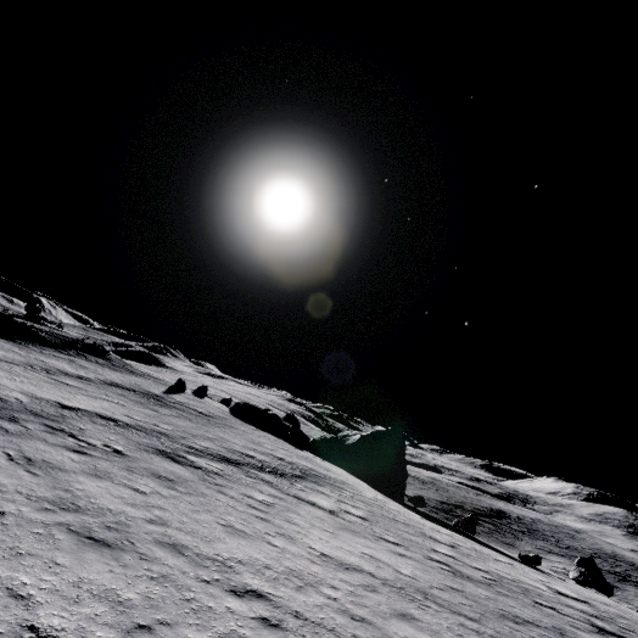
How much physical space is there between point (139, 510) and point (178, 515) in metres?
1.06

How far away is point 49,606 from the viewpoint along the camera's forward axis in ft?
18.2

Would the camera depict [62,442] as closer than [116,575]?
No

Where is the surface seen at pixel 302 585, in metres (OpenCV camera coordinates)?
(-0.38, 6.31, 8.94)

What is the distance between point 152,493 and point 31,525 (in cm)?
420

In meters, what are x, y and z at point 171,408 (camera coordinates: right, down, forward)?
(-11.59, 7.21, 30.65)

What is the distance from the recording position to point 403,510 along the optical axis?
2448 centimetres

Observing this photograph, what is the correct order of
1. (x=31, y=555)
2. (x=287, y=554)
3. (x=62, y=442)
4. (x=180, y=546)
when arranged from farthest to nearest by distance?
1. (x=62, y=442)
2. (x=287, y=554)
3. (x=180, y=546)
4. (x=31, y=555)

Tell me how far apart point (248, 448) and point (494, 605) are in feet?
54.9

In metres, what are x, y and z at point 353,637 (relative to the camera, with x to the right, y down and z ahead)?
(0.70, 6.35, 7.46)

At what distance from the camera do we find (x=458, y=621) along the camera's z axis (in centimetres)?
988

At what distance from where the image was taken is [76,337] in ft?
164

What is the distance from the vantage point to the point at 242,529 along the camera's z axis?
439 inches

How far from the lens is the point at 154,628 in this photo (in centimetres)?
581

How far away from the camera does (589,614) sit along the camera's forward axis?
14411 millimetres

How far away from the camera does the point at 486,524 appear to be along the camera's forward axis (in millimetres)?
60242

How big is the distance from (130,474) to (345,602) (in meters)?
7.80

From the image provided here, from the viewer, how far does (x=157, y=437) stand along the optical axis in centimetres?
1937

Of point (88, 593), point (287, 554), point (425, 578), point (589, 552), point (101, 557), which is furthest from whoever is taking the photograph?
point (589, 552)

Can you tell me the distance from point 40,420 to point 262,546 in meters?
10.5

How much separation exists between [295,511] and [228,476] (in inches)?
139

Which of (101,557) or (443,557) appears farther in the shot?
(443,557)

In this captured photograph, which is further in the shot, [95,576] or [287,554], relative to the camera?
[287,554]
